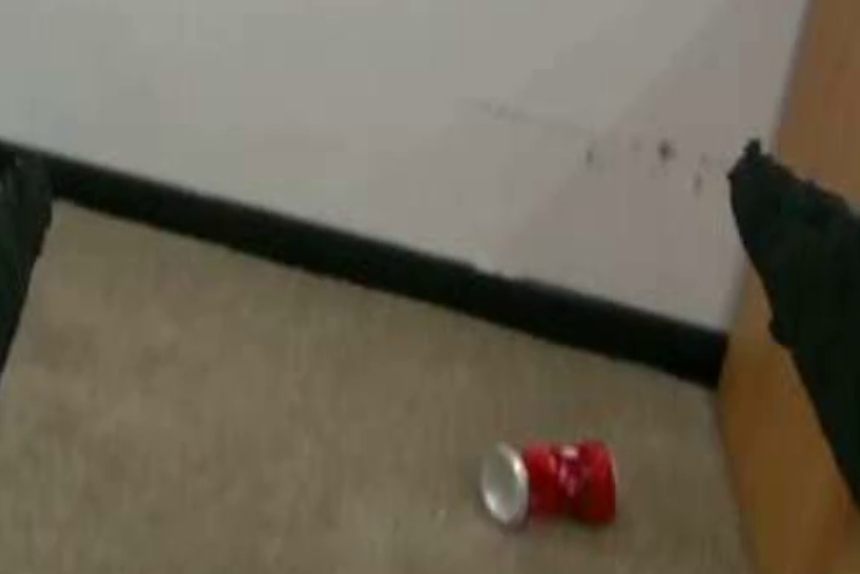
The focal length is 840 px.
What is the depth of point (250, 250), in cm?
105.0
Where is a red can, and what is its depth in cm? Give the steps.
Location: (542, 480)
Opposite edges: (479, 484), (616, 482)
Size in the image = sqrt((616 - 479)^2 + (484 - 482)^2) = 137 px
Actual size ≈ 12.2 cm
Distance from the camera = focal length * actual size / size in the image = 840 * 12.2 / 137 = 74.8 cm
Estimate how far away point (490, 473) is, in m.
0.77
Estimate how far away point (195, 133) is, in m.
1.03
